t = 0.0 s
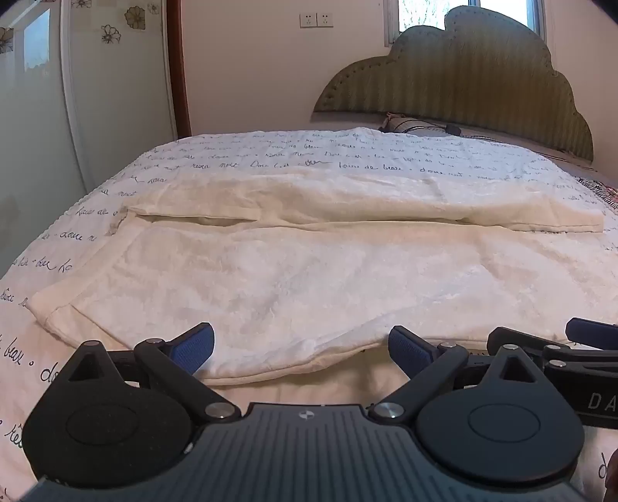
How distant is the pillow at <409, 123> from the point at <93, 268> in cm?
About 137.4 cm
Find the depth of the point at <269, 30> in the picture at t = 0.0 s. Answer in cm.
About 121.1 cm
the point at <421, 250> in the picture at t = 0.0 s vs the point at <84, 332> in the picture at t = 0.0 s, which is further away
The point at <421, 250> in the picture at t = 0.0 s
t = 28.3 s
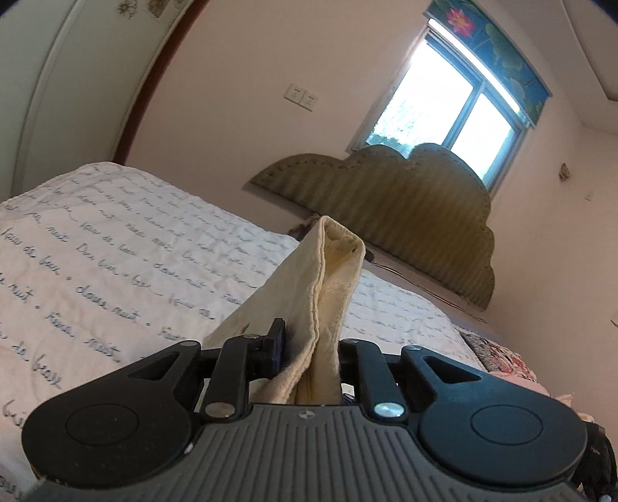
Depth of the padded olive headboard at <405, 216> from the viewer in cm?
About 169.2 cm
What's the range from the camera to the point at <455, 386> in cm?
About 6.5 cm
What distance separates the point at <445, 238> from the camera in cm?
About 180.7 cm
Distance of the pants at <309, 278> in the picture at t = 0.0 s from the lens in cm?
About 25.1 cm
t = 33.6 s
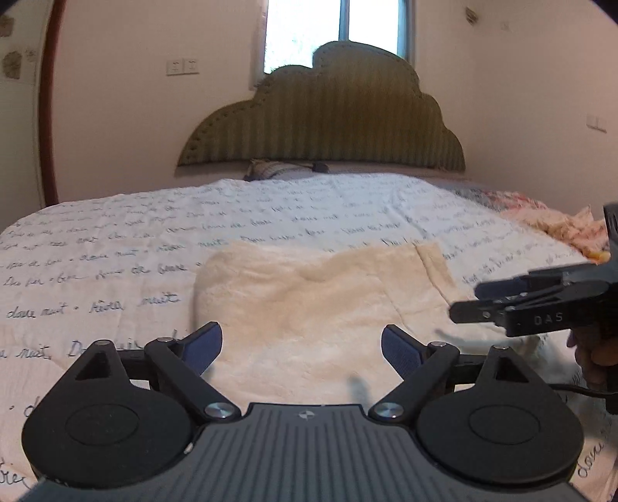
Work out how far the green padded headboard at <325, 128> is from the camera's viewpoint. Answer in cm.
About 153.1 cm
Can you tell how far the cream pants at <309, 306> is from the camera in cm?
About 23.2 cm
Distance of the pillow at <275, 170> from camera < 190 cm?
Yes
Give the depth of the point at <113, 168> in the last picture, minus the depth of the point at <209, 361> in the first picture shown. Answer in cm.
102.9 cm
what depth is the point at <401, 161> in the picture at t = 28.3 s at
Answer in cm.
About 154.8 cm
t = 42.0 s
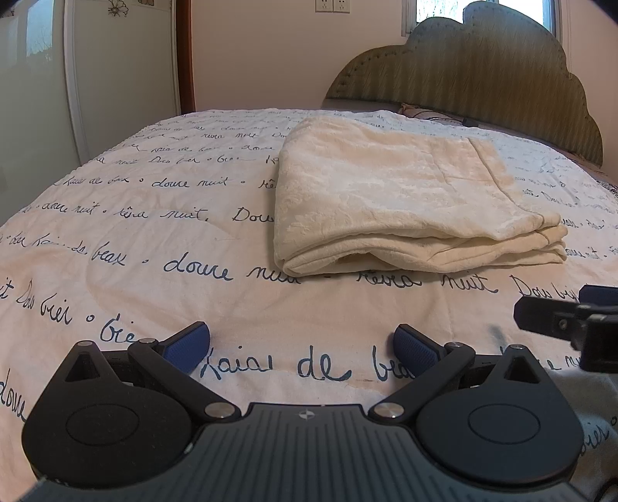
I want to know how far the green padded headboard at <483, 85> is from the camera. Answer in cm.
About 113.8 cm
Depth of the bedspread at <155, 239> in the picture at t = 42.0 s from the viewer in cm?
About 19.9 cm
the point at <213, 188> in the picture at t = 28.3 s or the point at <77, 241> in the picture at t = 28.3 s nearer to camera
The point at <77, 241> in the picture at t = 28.3 s
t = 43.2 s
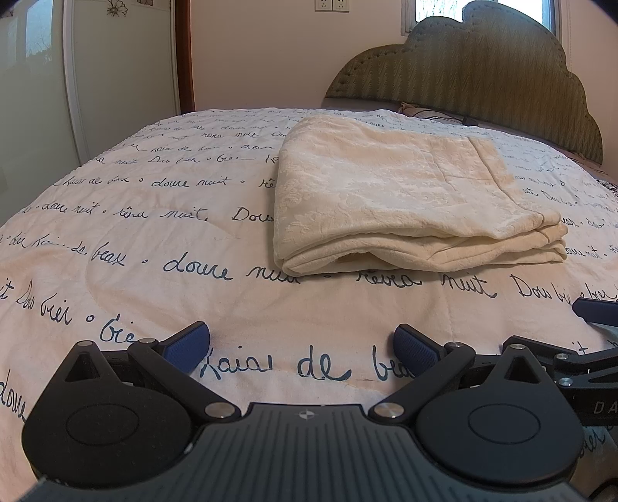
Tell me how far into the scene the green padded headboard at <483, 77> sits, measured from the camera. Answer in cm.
About 111.0 cm
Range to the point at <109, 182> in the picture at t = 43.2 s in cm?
About 28.1 cm
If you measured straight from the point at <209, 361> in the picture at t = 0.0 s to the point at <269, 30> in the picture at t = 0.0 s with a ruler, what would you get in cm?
About 168.8 cm
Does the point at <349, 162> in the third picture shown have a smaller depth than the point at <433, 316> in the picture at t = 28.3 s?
No
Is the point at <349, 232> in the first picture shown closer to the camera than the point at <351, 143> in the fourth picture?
No
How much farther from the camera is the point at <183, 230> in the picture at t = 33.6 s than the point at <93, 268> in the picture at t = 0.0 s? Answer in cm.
19.1 cm
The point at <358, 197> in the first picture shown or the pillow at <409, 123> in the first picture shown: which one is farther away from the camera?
The pillow at <409, 123> in the first picture shown
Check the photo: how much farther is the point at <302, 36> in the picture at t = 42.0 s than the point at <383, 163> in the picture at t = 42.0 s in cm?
About 87.8 cm
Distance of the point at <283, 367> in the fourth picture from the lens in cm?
About 12.6 cm
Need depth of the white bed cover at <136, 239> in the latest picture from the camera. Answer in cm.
About 19.8 cm
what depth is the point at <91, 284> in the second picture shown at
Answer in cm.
About 30.7 cm
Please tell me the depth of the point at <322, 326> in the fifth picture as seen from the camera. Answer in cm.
About 14.5 cm
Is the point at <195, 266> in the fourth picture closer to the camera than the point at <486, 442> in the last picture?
No
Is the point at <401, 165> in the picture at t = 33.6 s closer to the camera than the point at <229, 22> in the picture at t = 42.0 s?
No
